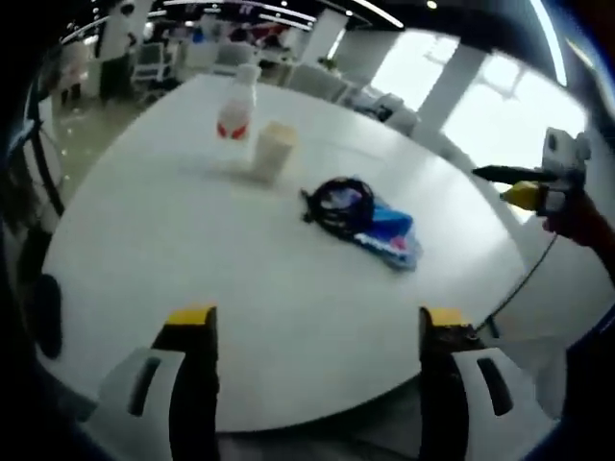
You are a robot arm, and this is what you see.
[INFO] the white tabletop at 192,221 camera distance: 9.0 inches
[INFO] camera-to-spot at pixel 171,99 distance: 16.4 inches
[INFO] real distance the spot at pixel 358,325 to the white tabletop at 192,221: 9.8 inches
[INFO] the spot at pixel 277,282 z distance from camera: 9.0 inches
